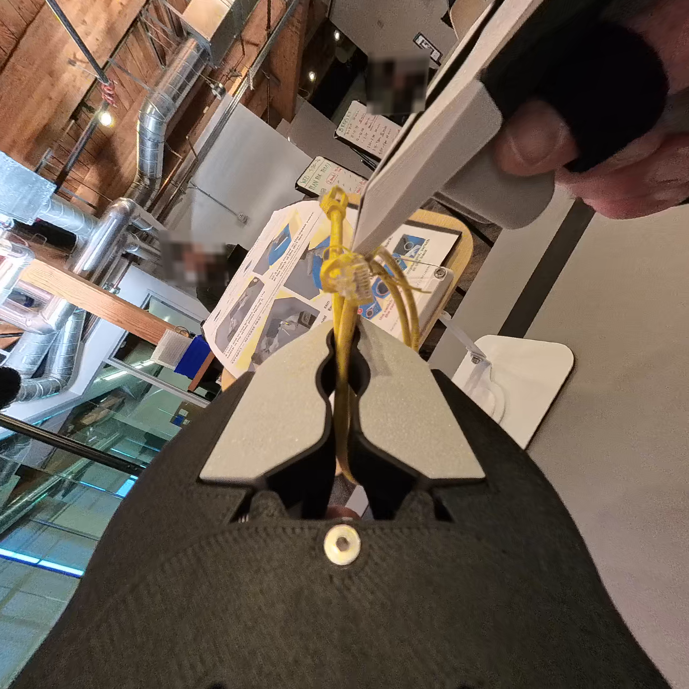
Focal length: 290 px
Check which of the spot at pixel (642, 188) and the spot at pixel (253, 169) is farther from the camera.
spot at pixel (253, 169)

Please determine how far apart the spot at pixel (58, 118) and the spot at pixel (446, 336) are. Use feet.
11

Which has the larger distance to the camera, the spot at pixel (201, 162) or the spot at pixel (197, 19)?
spot at pixel (201, 162)

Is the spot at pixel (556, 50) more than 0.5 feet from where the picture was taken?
No.

